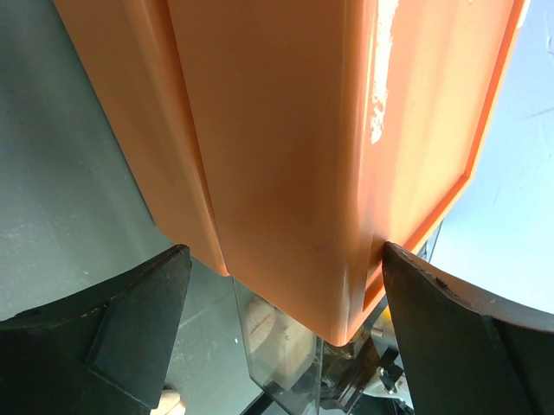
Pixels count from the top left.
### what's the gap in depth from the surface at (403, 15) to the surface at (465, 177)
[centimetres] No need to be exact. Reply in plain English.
About 13cm further away.

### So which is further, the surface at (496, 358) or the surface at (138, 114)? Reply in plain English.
The surface at (138, 114) is the farther one.

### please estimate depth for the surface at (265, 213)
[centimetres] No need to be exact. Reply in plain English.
Somewhere near 12cm.

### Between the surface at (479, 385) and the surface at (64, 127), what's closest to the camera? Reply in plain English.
It looks like the surface at (479, 385) is nearer.

